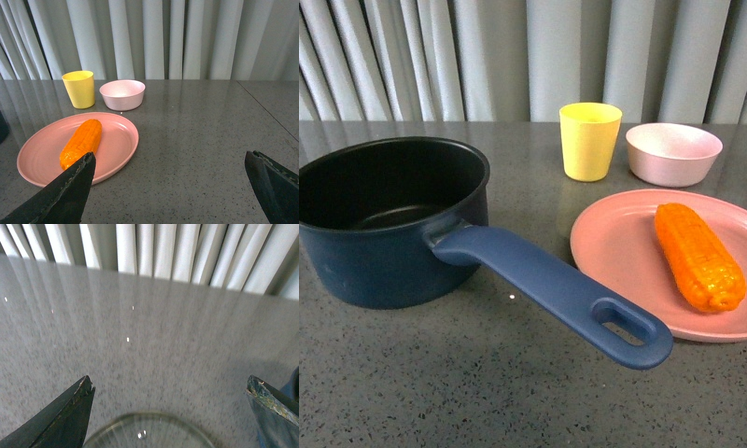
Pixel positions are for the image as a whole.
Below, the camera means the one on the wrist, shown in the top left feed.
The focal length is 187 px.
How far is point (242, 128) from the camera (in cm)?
41.3
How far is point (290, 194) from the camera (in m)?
0.072
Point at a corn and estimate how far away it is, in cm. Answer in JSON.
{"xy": [82, 142], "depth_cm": 29.6}
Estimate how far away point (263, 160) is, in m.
0.088
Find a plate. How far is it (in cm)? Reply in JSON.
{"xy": [117, 144], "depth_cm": 35.5}
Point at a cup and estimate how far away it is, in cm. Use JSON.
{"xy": [79, 89], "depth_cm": 46.0}
